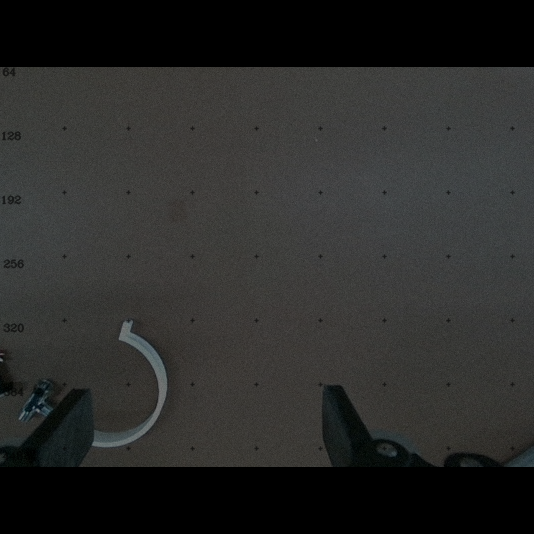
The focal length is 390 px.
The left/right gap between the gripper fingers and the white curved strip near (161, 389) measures 90 millimeters to the left.
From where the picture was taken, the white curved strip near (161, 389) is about 535 millimeters away.
